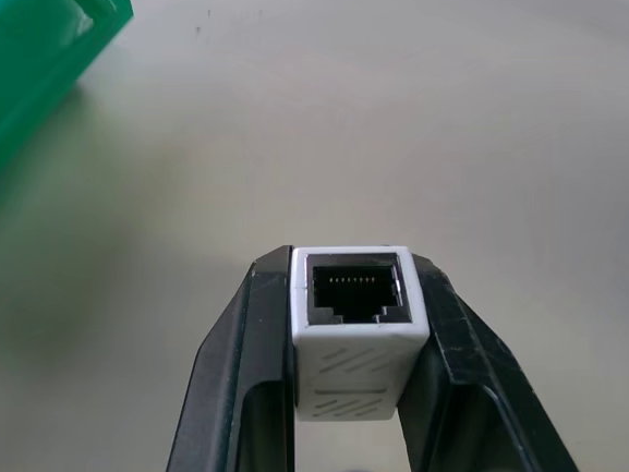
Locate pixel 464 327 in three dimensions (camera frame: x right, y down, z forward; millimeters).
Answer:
(24, 14, 68)

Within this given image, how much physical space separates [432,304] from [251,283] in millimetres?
31

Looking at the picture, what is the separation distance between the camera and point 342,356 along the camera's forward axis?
6.7cm

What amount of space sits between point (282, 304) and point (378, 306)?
0.062ft

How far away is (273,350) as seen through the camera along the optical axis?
0.205ft

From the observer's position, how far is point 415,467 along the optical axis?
0.069m

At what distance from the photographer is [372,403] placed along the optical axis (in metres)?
0.076

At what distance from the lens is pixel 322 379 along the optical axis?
2.78 inches

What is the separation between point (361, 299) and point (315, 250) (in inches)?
0.48

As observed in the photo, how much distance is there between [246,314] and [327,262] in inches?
0.65

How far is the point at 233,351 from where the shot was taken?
6.3cm

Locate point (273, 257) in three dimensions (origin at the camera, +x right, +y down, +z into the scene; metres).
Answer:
(-0.008, 0.004, 0.082)

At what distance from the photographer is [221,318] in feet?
0.228

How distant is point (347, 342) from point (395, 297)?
0.046 feet

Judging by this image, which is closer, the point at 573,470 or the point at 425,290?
the point at 573,470

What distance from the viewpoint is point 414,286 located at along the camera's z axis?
0.238ft

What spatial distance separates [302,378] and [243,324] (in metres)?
0.013

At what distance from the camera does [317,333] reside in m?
0.064

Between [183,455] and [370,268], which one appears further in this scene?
[370,268]

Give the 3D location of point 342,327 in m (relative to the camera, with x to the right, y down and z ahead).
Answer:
(0.004, 0.014, 0.065)
